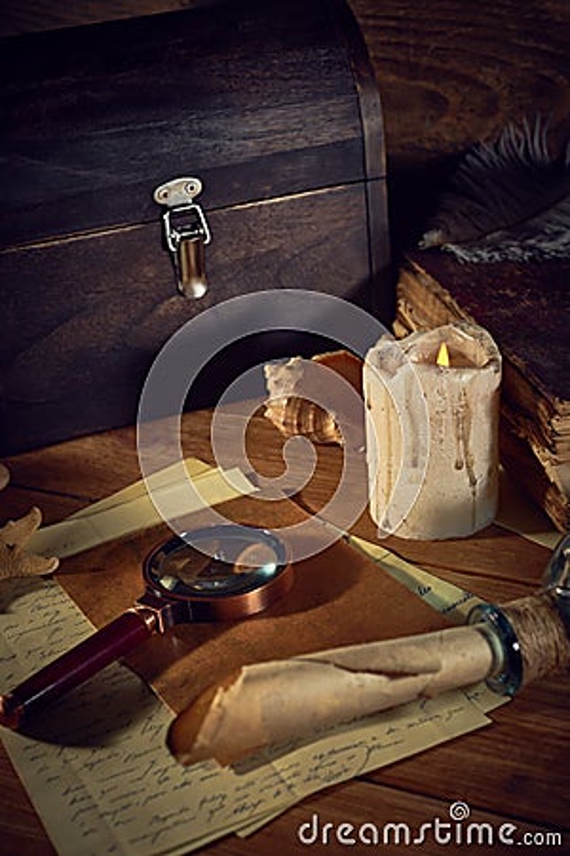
(1) Looking at the picture, what's the actual width of the conch shell? Tell me briefly.
Solution: Around 2.1 inches across.
(2) Going by actual dimensions, which is the bigger object here, the white pillar candle or the magnifying glass lens @ column 217, row 564? Answer in a sentence.
Solution: The white pillar candle is bigger in reality.
(3) How broad is the white pillar candle? Tell me briefly.
Solution: Close to 2.3 inches.
(4) What's the minimum gripper opening that fits around the metal latch? Answer in a sentence.
Solution: I'd put it at 0.9 inches.
(5) distance camera the conch shell
Tell me briefly.
Solution: Looks like 41.7 inches.
